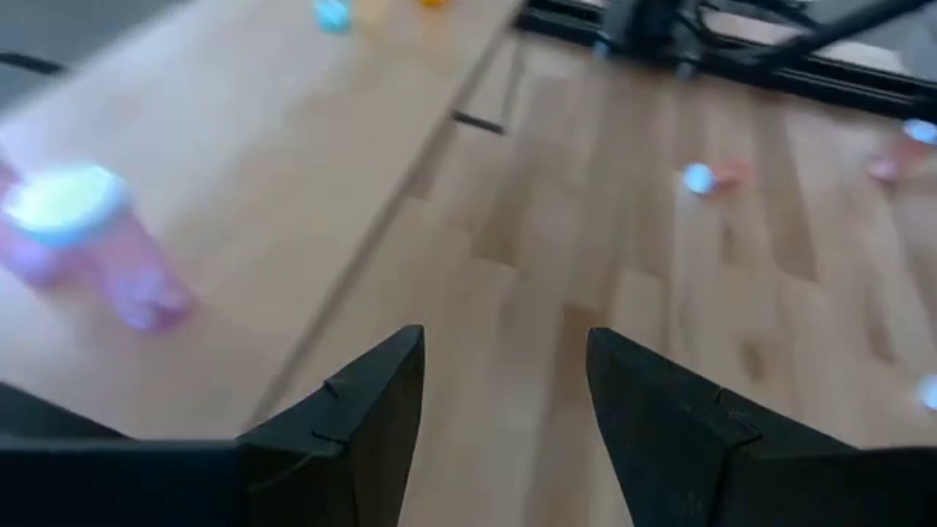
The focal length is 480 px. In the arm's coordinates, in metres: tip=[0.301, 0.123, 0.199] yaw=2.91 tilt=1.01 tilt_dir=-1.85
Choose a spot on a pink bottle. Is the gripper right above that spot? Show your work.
Pink bottle: pixel (69, 210)
Going straight down, the gripper lands at: (458, 520)
Gap right in the picture: about -0.121 m
Gap up in the picture: about 0.039 m
Picture right, in the arm's axes = (cos(yaw), sin(yaw)) = (cos(2.91), sin(2.91)) = (-0.973, 0.230)
Picture up, in the arm's axes = (-sin(yaw), cos(yaw)) = (-0.230, -0.973)
Move = gap right * picture right + gap up * picture up = -0.121 * (-0.973, 0.230) + 0.039 * (-0.230, -0.973) = (0.109, -0.066) m
Goal = tip + move = (0.301, 0.123) + (0.109, -0.066) = (0.410, 0.057) m
Length of the move = sqrt(0.109^2 + (-0.066)^2) = 0.127 m
Lined up (within 0.02 m)? 0.127 >= 0.02, so no
